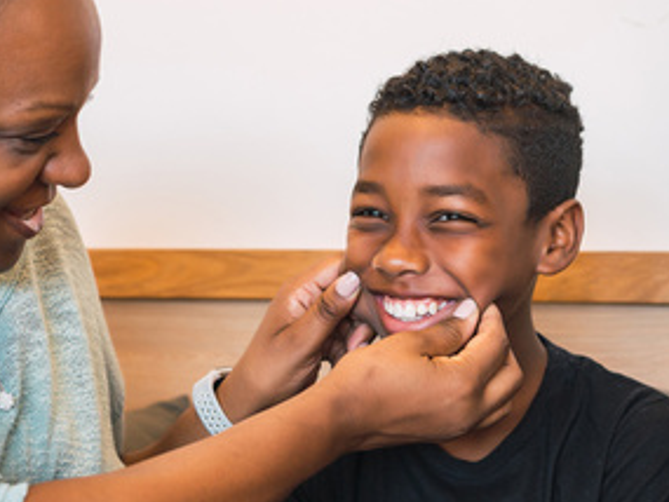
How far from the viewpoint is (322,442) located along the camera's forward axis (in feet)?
3.81

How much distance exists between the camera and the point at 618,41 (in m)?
2.05

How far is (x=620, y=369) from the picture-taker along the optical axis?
2.04 meters

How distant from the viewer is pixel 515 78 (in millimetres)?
1530

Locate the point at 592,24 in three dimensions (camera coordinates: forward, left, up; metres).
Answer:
(2.05, -0.39, 0.34)

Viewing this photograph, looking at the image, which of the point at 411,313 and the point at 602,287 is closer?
the point at 411,313

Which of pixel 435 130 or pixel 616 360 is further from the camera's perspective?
pixel 616 360

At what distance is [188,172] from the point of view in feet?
7.24

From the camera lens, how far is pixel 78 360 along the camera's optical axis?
4.74 feet

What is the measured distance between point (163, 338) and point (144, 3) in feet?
1.77

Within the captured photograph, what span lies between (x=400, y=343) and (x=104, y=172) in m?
1.10

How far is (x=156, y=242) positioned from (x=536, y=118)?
88cm

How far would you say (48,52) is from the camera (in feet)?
3.97

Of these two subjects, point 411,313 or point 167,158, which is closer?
point 411,313

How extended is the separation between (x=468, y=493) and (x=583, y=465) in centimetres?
13

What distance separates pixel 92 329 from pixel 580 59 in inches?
35.7

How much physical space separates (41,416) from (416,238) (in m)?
0.43

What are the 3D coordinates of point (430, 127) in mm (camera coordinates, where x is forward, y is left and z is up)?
(1477, -104, 132)

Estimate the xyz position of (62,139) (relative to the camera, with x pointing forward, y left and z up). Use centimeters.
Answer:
(127, 25, 10)

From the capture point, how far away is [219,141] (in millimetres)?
2194

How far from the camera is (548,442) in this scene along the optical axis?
1.46m
